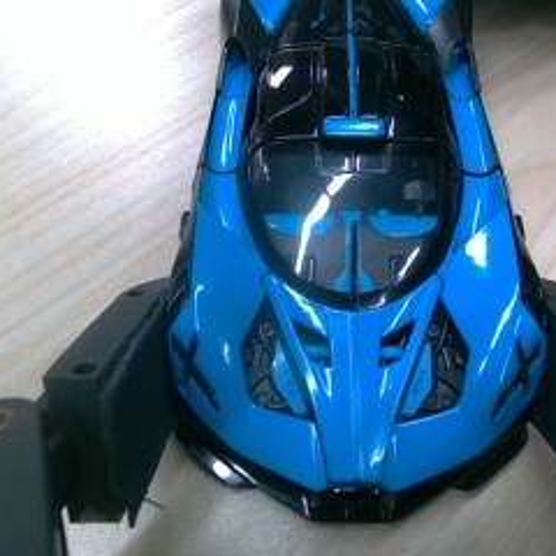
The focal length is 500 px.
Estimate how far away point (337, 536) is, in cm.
9.3
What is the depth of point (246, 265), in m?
0.078
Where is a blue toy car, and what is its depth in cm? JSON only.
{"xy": [357, 348], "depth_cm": 7.3}
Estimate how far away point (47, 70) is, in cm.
15.9
